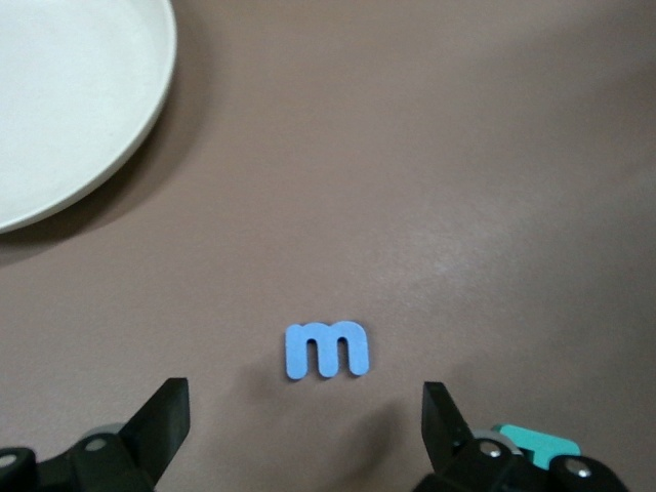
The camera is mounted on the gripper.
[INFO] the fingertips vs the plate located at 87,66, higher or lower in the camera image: Lower
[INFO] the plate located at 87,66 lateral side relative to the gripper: Left
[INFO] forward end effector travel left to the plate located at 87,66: 0.074 m
